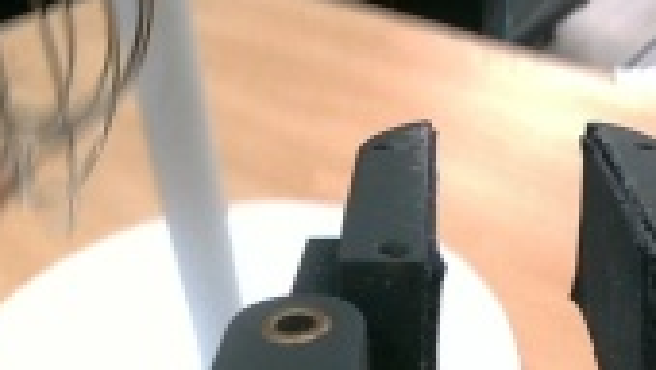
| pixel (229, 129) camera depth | 0.483m |
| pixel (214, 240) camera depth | 0.267m |
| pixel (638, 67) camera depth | 1.921m |
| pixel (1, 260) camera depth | 0.401m |
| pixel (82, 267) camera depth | 0.374m |
